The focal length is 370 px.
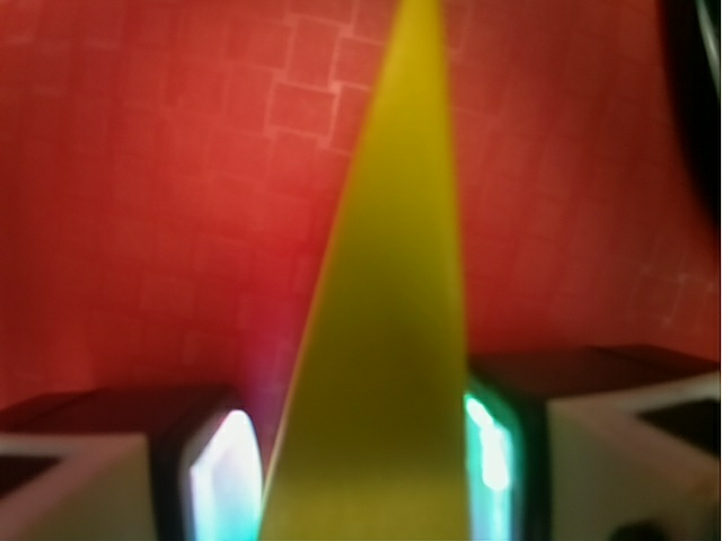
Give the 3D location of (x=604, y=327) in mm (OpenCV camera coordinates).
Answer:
(50, 10, 68)

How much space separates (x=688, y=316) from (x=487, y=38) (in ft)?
0.216

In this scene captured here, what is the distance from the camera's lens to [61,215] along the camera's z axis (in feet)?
0.212

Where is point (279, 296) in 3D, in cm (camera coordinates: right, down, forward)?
(-1.1, 0.4, 6.7)

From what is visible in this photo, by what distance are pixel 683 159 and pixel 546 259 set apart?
0.033m

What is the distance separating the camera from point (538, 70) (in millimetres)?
61

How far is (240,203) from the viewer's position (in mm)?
64

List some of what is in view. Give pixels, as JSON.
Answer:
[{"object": "wedge", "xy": [388, 327]}]

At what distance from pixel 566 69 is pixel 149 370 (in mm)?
93

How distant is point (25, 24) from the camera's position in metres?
0.057

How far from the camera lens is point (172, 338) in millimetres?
68

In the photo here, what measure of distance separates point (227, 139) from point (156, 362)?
0.043 m

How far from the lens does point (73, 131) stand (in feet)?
0.202

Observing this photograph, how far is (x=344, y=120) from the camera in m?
0.061

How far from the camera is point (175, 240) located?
0.065 metres
